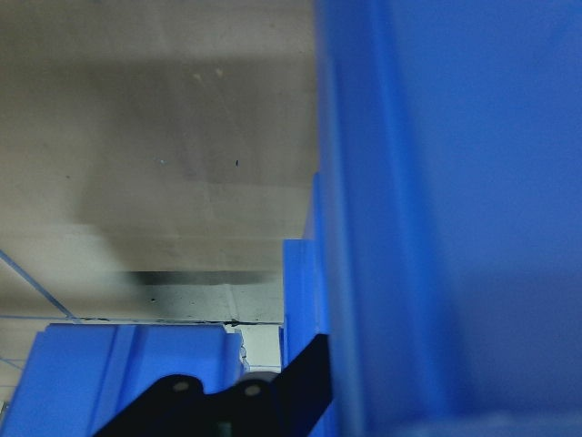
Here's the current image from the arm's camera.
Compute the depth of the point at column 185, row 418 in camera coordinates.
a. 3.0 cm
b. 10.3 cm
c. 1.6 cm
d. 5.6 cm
b

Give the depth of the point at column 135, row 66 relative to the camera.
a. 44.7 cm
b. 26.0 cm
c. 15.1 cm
b

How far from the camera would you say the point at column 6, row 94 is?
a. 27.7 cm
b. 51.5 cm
a

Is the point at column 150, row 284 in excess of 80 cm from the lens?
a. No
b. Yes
a

